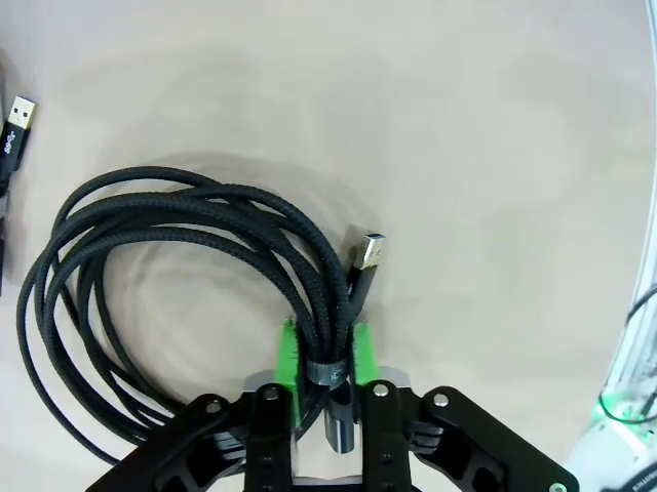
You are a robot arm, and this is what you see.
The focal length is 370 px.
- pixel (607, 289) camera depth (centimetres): 15.8
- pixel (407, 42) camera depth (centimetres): 12.1
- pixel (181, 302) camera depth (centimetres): 14.9
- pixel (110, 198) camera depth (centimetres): 11.4
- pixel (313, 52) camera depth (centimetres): 12.1
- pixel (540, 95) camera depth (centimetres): 12.8
